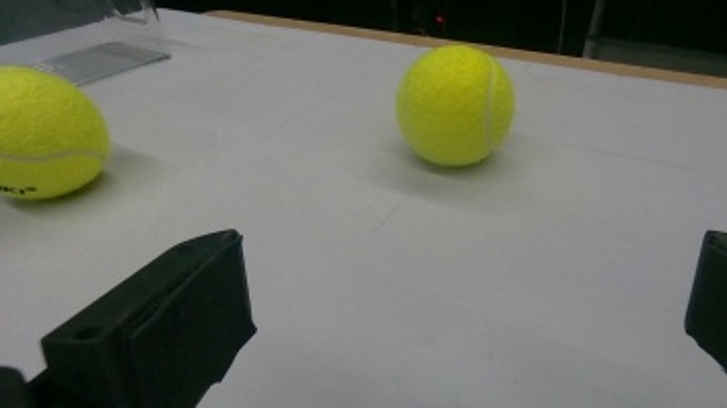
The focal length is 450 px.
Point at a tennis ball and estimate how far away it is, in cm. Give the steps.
Pixel: (50, 124)
Endpoints: (51, 75), (51, 196)
Size in pixels = 196 - 75 = 121 px
Physical size: about 6.0 cm
Distance from the camera = focal length * physical size / size in pixels = 450 * 6.0 / 121 = 22.3 cm
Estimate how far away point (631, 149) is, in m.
0.29
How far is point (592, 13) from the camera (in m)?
1.33
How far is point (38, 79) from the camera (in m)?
0.21
